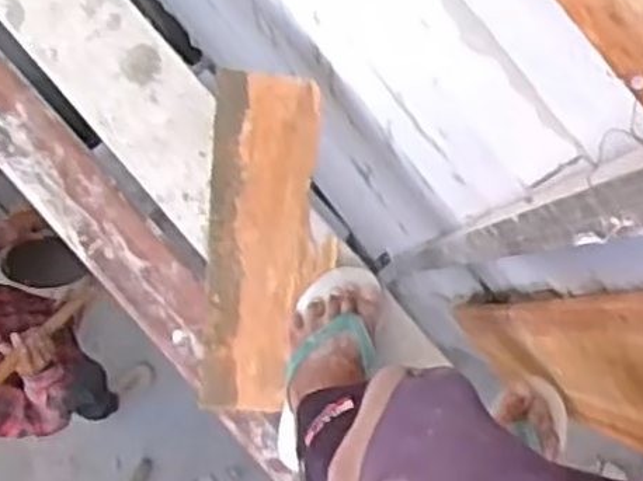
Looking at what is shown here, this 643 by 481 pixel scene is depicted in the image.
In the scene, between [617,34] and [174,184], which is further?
[174,184]

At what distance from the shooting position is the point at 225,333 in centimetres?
125.8

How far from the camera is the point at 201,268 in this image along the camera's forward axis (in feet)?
4.285

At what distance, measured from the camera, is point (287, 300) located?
126.9cm

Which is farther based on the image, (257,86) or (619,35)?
(257,86)

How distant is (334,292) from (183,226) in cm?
22.5

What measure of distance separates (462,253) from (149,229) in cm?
45.0

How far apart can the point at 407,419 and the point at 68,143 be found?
2.617 feet

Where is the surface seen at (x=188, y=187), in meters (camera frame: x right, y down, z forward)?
(-0.176, -0.071, 1.303)

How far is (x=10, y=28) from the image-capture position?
1348 millimetres

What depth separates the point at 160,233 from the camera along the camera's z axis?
1.315 meters

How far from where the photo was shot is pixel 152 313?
4.325ft

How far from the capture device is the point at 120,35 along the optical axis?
1303mm

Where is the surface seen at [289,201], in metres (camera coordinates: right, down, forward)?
(-0.041, -0.051, 1.273)

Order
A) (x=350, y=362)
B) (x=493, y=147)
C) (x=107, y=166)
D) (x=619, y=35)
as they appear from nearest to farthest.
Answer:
(x=619, y=35) < (x=493, y=147) < (x=350, y=362) < (x=107, y=166)

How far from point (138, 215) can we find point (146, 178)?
0.051 metres

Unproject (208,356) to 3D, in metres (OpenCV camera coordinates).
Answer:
(-0.147, 0.152, 1.273)

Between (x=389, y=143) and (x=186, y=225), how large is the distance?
0.968ft

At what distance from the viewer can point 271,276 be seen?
4.151 feet

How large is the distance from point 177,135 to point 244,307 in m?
0.251

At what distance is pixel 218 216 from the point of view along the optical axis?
126.7 centimetres

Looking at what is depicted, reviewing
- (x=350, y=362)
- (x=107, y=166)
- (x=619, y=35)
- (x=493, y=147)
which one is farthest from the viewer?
(x=107, y=166)

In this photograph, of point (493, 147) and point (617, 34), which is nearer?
point (617, 34)
